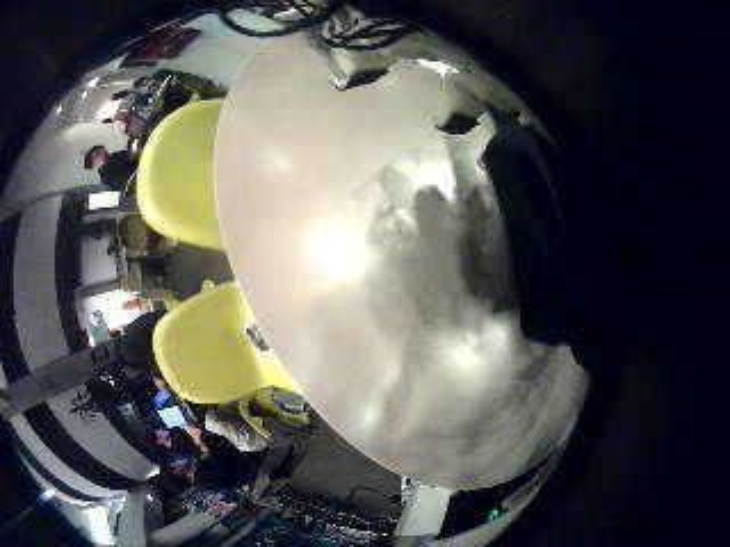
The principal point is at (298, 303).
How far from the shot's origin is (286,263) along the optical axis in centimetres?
15.9

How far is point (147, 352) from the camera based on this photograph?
0.978 metres

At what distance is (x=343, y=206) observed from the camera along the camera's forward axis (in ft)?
0.384

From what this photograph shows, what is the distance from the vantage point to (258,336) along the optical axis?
680 millimetres

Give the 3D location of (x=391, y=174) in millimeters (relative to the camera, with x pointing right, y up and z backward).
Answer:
(66, 91, -91)

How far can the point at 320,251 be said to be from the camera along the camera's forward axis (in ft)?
0.450

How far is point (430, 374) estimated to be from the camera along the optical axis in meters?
0.107

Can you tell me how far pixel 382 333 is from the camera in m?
0.124

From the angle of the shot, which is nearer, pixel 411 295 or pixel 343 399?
pixel 411 295

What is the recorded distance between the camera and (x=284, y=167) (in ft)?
0.440

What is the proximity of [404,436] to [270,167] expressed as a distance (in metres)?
0.306

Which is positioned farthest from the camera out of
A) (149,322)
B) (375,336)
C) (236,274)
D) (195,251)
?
(195,251)

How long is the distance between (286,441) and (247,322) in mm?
889

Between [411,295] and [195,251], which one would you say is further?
[195,251]

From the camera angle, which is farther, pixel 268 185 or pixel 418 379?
pixel 268 185

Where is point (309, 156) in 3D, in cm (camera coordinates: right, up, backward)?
(1.1, 12.9, -11.9)

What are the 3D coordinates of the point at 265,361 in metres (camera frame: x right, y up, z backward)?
(-0.136, -0.253, -0.718)

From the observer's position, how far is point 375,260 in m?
0.115

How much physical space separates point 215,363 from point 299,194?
2.272 ft

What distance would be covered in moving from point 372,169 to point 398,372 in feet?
0.522

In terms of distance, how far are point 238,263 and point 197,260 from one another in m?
1.972

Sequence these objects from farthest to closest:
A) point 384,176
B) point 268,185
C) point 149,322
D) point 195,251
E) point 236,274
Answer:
point 195,251
point 149,322
point 236,274
point 268,185
point 384,176

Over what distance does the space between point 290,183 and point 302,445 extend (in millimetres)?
1952
